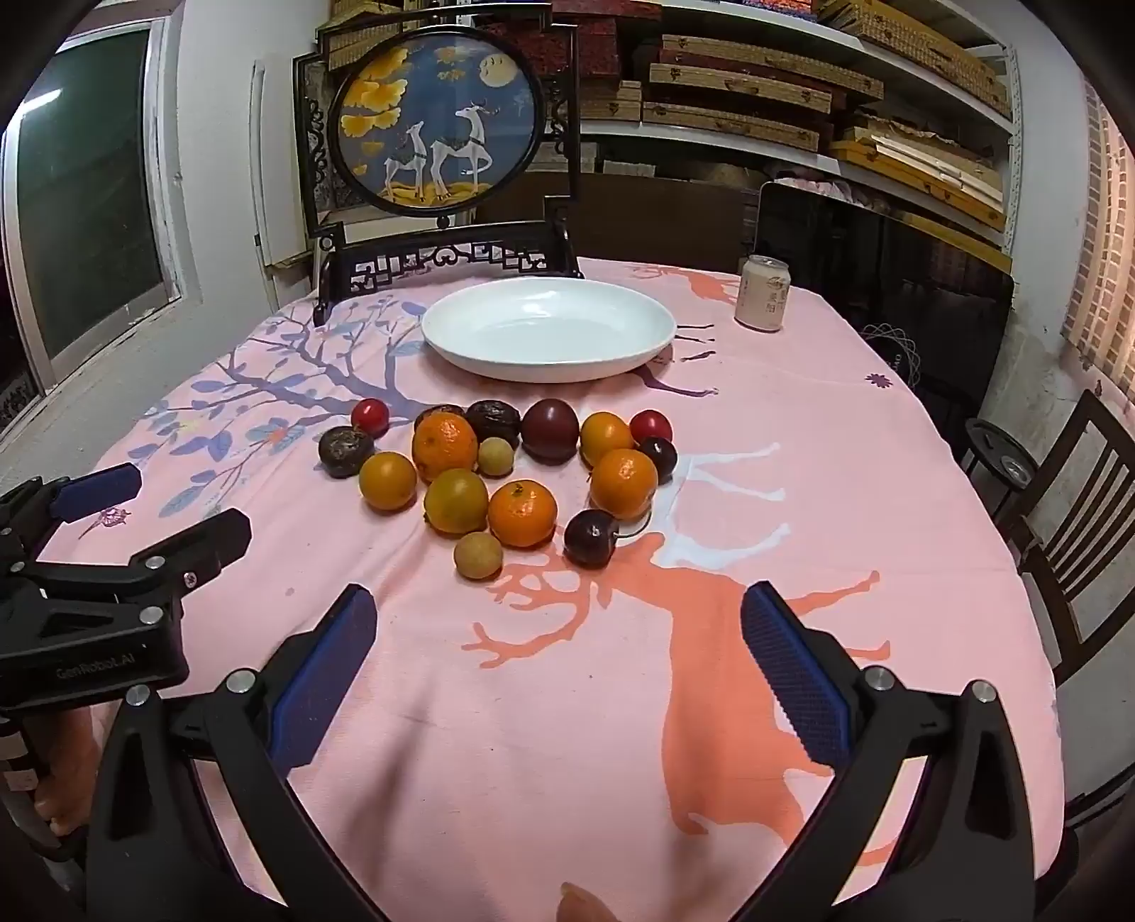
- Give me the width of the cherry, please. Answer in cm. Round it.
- Roughly 3 centimeters
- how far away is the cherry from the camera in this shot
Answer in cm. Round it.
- Roughly 22 centimeters
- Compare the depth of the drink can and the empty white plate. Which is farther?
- The drink can
